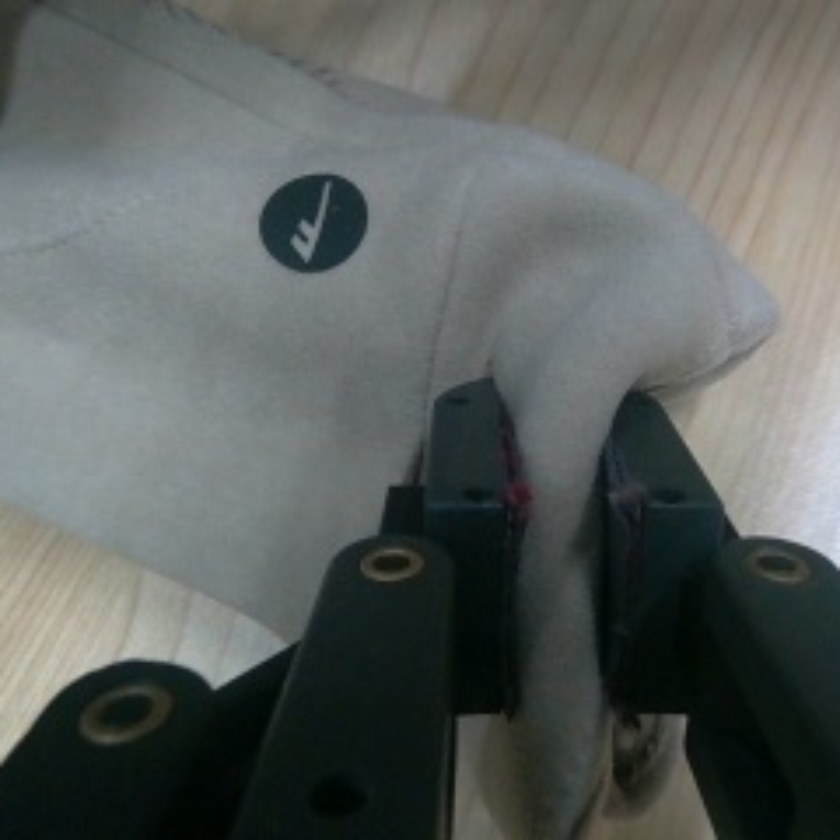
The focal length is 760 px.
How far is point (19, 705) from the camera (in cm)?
12.8
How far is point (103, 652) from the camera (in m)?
0.13
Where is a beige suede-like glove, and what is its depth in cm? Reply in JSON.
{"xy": [162, 330], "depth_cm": 12.1}
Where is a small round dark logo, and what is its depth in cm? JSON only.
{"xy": [313, 222], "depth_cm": 12.2}
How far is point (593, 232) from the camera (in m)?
0.11
